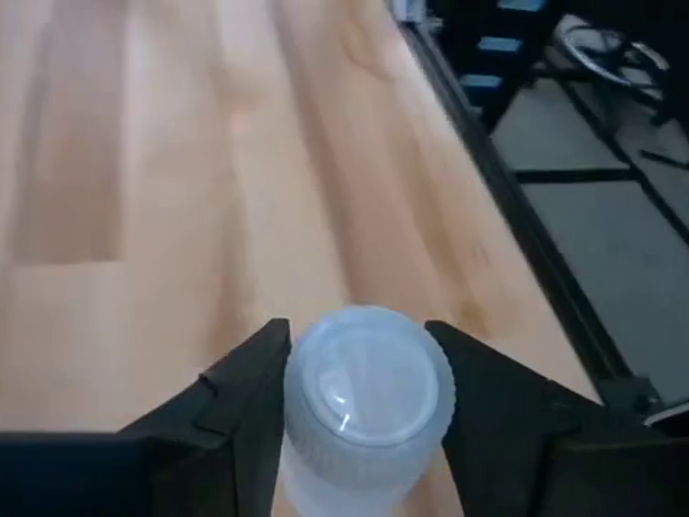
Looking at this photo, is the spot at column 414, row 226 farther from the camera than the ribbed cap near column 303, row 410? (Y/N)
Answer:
Y
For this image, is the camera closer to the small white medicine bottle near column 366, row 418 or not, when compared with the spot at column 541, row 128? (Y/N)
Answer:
Y
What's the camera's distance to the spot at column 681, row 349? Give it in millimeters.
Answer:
1379 mm
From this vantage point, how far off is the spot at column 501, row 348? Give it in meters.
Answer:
0.196 m
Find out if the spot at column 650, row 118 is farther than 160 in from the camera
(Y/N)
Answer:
N
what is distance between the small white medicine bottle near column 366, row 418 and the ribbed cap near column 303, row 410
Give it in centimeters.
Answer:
1.2 cm
